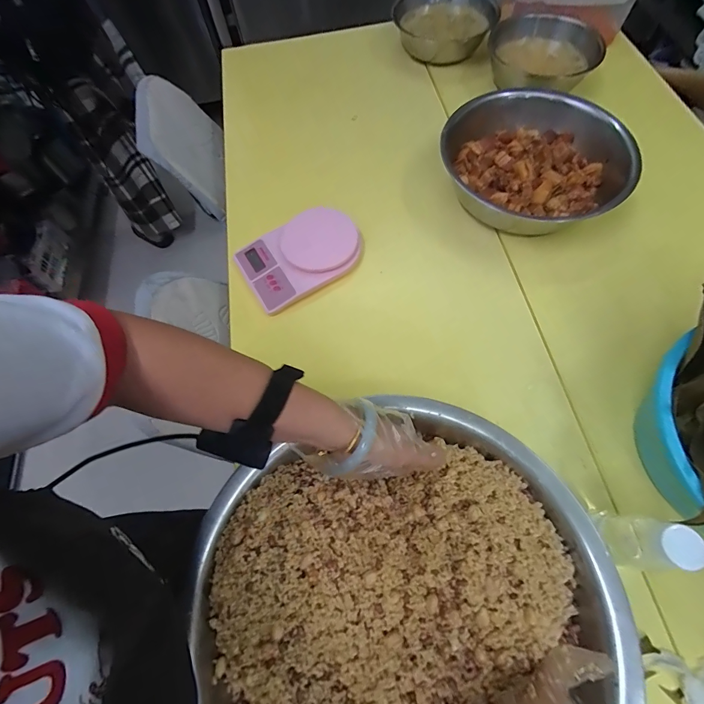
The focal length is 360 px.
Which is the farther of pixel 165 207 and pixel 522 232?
pixel 165 207

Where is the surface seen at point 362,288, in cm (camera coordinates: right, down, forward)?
(1.9, -11.2, 63.2)

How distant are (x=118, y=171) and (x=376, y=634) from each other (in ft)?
6.40

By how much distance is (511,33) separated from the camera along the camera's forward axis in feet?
2.70

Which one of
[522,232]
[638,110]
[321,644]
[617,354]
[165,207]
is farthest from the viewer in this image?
[165,207]

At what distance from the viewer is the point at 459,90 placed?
0.94m

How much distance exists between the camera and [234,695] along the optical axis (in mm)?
349

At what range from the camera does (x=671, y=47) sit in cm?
155.1

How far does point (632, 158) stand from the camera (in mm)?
578

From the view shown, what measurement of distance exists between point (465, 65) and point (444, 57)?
0.209 feet

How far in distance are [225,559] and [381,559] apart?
0.517 feet

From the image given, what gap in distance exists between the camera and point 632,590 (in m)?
0.43

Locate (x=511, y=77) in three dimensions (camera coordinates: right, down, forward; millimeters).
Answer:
(363, -625, 813)

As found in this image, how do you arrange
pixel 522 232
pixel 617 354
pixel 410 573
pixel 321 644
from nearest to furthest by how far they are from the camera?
pixel 321 644
pixel 410 573
pixel 617 354
pixel 522 232

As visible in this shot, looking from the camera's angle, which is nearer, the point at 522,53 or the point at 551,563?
the point at 551,563

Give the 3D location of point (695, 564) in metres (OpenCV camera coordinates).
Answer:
(0.320, 0.198, 0.332)

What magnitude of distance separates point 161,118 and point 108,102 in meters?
0.75

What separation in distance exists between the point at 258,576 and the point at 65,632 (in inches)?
7.54

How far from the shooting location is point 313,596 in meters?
0.32

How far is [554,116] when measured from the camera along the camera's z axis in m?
0.67

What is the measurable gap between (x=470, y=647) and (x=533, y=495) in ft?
0.51

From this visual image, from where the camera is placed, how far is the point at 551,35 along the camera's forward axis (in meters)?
0.82

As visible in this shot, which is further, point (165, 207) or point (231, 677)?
point (165, 207)
